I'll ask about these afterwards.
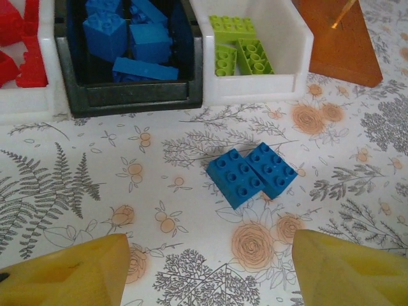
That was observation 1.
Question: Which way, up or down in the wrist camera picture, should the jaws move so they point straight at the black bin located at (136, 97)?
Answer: up

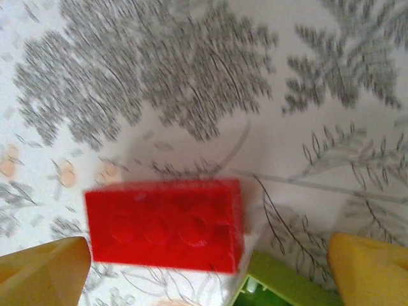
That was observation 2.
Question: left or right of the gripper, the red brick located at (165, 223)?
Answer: left

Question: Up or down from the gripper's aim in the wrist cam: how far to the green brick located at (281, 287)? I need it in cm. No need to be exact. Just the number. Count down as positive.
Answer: +1

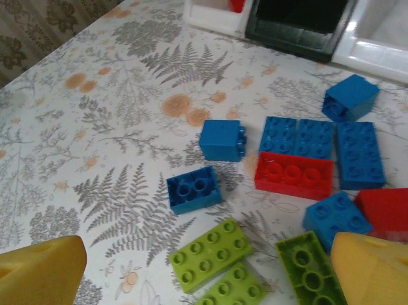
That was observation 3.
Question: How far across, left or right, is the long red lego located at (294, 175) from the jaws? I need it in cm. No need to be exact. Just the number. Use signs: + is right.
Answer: +8

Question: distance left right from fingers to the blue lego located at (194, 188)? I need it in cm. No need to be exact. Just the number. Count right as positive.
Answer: -1

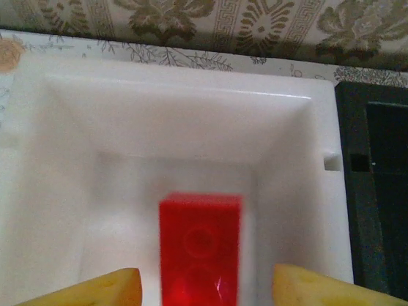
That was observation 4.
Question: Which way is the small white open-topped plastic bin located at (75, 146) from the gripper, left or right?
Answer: left

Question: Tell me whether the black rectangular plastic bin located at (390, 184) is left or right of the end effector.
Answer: right

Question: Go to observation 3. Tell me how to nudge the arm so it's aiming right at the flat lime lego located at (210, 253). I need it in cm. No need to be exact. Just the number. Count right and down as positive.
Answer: +0, +9

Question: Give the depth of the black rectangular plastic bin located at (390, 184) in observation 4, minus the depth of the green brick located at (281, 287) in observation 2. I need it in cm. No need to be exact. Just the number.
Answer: 10

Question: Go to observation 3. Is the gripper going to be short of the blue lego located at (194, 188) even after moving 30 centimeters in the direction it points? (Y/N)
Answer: N.

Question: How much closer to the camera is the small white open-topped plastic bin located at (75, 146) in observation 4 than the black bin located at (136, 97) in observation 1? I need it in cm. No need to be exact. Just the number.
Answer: 9

